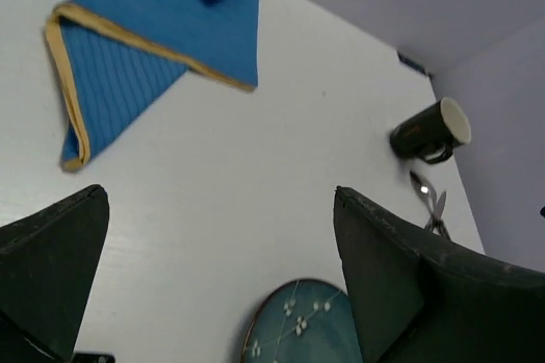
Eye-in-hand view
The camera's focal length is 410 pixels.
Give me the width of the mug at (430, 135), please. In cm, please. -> Approx. 8.8 centimetres.
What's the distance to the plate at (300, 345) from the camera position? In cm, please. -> Approx. 44.8 centimetres.
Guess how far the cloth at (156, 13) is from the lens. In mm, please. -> Approx. 531 millimetres.
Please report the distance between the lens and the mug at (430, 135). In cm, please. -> Approx. 67.5 centimetres.
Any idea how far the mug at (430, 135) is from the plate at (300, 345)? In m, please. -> Approx. 0.416 metres.
